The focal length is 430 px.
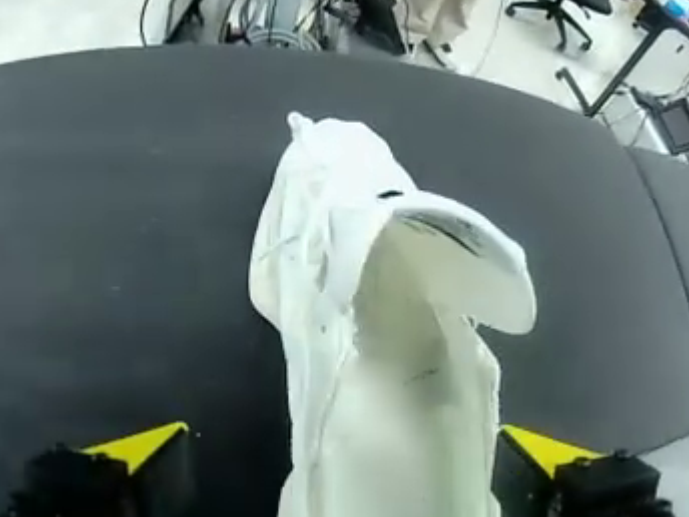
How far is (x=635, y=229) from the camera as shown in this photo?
0.356 m

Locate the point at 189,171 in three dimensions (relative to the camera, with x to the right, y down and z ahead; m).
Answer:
(-0.106, -0.061, 0.273)

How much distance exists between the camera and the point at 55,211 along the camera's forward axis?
239 millimetres

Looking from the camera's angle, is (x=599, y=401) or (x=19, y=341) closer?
(x=19, y=341)

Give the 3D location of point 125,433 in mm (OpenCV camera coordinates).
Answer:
(-118, 93, 191)

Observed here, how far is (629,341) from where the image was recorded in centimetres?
28.9

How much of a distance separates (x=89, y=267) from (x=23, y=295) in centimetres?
5.1

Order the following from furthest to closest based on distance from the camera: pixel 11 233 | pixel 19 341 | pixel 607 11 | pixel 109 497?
pixel 607 11, pixel 11 233, pixel 19 341, pixel 109 497

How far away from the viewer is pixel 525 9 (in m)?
2.337

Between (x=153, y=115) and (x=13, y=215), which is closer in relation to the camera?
(x=13, y=215)

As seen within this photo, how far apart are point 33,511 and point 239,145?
0.902ft

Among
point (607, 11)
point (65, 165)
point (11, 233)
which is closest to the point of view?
point (11, 233)

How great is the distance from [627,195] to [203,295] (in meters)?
0.423

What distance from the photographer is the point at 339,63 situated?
0.361 meters

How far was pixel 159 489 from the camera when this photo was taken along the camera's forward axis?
75mm

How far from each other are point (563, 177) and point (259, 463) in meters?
0.351

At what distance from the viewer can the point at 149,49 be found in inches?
12.92

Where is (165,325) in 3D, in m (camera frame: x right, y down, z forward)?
(-0.102, 0.037, 0.224)

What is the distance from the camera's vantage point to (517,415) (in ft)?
0.793

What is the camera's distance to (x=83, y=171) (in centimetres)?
25.7

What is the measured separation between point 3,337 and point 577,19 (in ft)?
12.086

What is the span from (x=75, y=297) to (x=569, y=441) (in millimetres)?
335

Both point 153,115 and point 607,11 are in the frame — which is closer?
point 153,115
